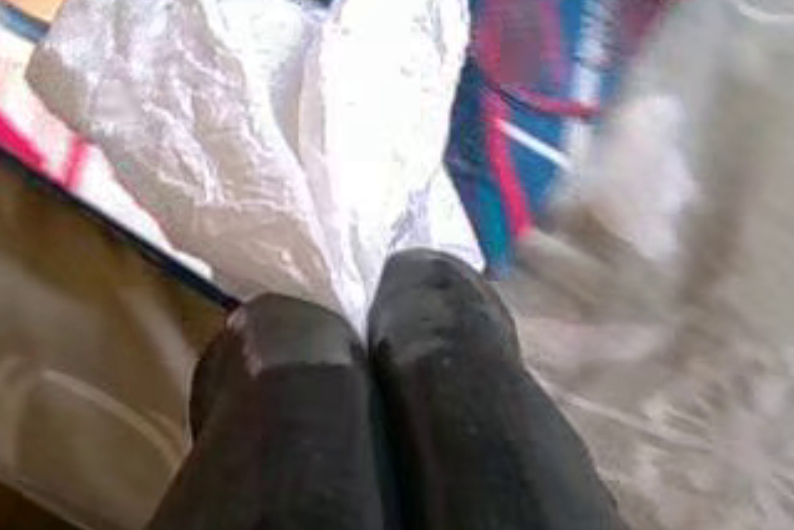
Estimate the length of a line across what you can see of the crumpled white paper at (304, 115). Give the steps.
Physical size ≈ 4.1 cm
Edge pixels: (86, 138), (450, 101)
Size in the image = √((450 - 86)² + (138 - 101)²) = 366 px
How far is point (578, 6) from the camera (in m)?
0.236
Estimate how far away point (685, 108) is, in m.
0.248
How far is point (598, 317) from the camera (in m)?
0.236
